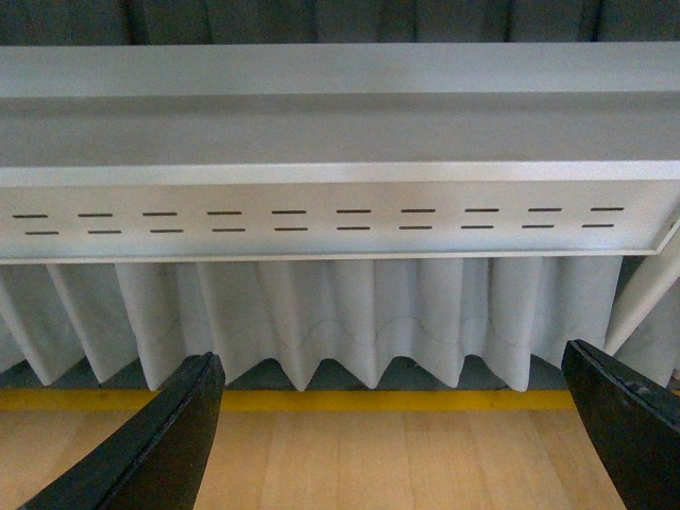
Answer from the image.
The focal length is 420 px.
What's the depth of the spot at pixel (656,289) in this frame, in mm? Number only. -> 641
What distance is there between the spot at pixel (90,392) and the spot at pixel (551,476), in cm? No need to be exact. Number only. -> 85
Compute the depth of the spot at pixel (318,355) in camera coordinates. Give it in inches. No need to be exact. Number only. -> 30
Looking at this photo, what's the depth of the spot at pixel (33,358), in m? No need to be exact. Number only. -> 0.72
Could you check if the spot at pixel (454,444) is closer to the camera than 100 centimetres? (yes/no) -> Yes
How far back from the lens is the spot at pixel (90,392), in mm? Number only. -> 833
